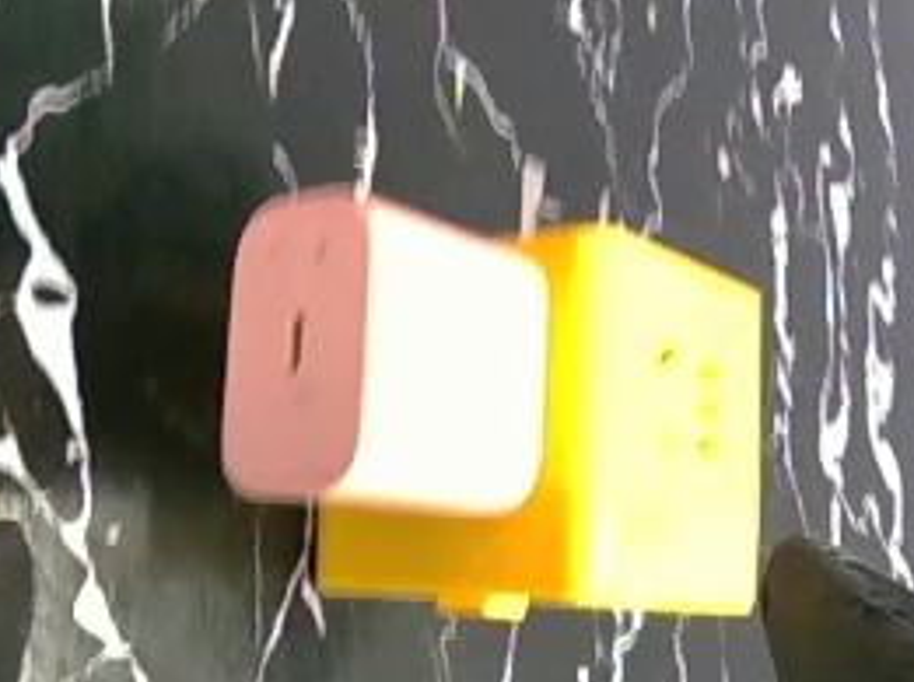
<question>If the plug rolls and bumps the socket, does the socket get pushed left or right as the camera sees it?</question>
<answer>Right</answer>
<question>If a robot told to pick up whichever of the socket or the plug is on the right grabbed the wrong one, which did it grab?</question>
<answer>The plug</answer>
